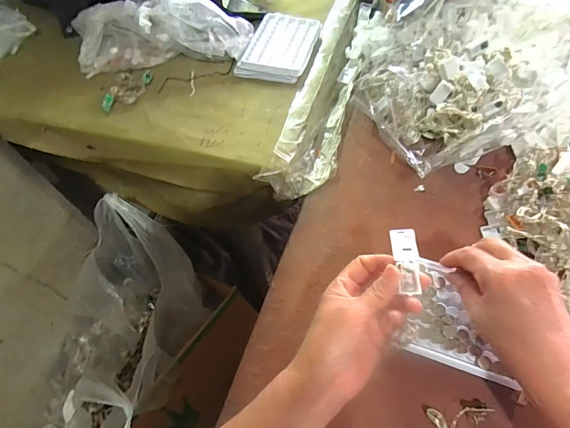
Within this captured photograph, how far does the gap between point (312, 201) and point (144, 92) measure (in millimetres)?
306

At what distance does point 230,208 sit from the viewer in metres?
0.54

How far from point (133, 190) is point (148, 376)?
330 mm

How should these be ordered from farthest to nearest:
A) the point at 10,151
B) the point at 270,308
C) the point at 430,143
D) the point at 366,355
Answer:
the point at 10,151, the point at 430,143, the point at 270,308, the point at 366,355

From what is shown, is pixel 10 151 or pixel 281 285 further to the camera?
pixel 10 151

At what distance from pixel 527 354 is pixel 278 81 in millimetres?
440

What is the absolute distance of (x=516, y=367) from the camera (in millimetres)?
254

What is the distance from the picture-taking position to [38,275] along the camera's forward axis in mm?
675

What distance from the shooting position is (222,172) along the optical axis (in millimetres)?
453

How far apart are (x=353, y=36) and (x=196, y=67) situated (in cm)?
26.2

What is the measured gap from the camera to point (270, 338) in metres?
0.35

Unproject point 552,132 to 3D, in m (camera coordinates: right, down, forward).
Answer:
(0.333, -0.100, 0.450)

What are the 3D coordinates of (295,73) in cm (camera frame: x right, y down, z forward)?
(1.5, -19.6, 51.8)

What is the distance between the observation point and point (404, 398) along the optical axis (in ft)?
1.01

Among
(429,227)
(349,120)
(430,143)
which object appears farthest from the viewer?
(349,120)

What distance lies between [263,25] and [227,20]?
0.257ft

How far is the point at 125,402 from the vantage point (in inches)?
18.38

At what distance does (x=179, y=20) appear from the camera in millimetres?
526

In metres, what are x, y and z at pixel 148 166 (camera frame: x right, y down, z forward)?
(-0.189, -0.065, 0.502)

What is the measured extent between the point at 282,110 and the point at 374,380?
35.0 centimetres

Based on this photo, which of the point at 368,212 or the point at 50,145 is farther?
the point at 50,145

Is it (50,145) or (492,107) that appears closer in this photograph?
(492,107)

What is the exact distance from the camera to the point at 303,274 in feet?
1.28
